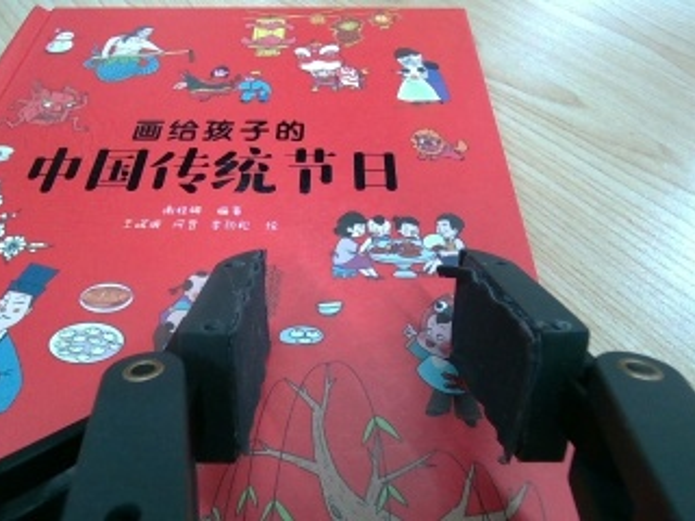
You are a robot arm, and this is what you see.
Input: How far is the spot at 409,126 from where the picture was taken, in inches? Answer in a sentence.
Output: That's 5.9 inches.
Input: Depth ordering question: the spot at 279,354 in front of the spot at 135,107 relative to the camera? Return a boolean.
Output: true
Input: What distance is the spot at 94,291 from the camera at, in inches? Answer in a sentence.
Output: The depth is 4.5 inches.
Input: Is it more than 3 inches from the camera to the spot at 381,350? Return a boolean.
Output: true
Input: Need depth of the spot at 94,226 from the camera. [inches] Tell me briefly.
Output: Roughly 4.9 inches.
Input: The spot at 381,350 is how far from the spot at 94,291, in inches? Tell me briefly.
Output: Best guess: 2.8 inches.
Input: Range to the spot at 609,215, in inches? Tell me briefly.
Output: Close to 5.8 inches.
